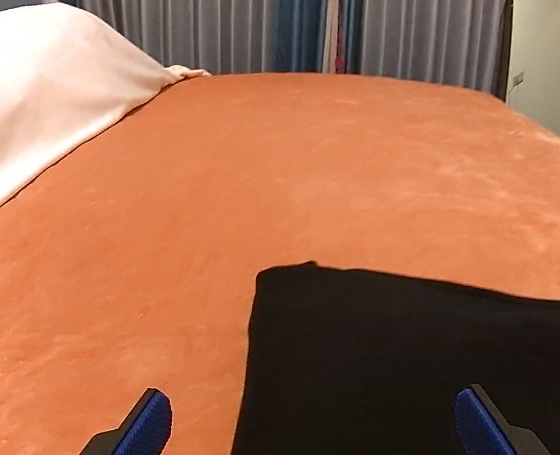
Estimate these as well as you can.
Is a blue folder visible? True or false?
False.
